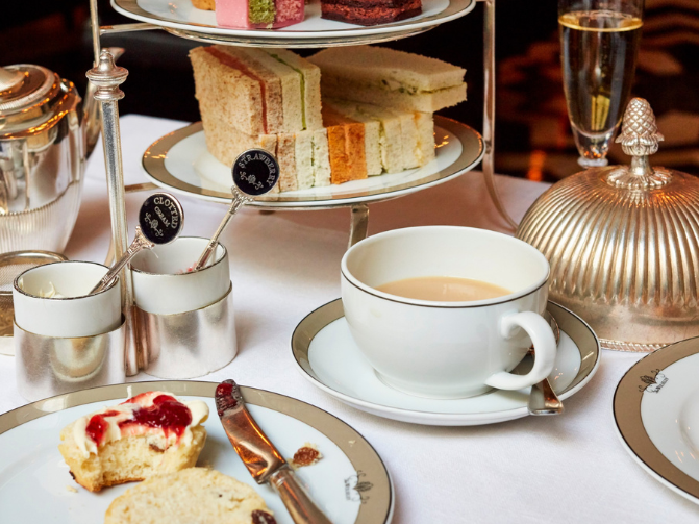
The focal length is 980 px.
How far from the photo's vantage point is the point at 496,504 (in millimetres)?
588

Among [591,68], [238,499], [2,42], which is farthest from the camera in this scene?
[2,42]

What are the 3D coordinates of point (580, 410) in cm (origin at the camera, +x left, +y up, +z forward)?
(-16, -10, 69)

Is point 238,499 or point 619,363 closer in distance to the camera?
point 238,499

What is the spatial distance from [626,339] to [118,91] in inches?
16.6

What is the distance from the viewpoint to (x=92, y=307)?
2.17 feet

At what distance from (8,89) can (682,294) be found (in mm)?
585

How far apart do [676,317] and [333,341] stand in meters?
0.26

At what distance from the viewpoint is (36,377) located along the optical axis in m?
0.68

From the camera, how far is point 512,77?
363 cm

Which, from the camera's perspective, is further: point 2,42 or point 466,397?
point 2,42

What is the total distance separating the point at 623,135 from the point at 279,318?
32 cm

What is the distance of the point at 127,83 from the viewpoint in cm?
205

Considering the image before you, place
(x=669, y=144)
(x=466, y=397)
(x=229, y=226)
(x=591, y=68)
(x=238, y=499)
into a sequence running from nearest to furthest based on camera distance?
(x=238, y=499), (x=466, y=397), (x=591, y=68), (x=229, y=226), (x=669, y=144)

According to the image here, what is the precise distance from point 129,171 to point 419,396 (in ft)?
2.07

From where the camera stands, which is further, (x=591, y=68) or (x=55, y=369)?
(x=591, y=68)

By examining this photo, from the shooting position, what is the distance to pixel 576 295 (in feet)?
2.48

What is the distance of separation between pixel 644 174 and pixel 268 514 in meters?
0.43

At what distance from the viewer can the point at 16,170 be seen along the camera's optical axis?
2.74ft

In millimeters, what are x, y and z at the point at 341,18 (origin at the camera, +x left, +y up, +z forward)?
(7, 210, 841)

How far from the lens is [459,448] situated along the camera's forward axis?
2.11 ft

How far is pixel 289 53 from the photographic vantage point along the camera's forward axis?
3.01 ft

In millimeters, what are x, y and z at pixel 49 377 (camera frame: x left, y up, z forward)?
(208, -80, 677)
